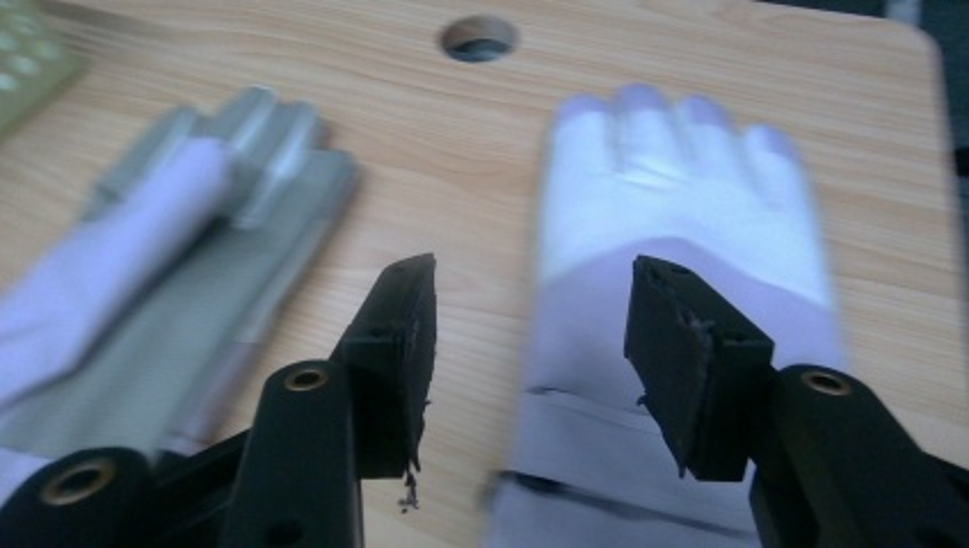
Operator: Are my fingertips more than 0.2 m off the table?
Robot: nope
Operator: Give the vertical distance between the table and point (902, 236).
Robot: 0.000 m
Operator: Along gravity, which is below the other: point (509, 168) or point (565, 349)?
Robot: point (509, 168)
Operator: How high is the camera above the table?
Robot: 0.185 m
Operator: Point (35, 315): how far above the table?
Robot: 0.033 m
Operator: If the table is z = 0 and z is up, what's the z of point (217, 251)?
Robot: 0.026 m
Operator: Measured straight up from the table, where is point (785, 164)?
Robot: 0.029 m
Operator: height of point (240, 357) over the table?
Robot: 0.017 m
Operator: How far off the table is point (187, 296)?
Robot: 0.029 m
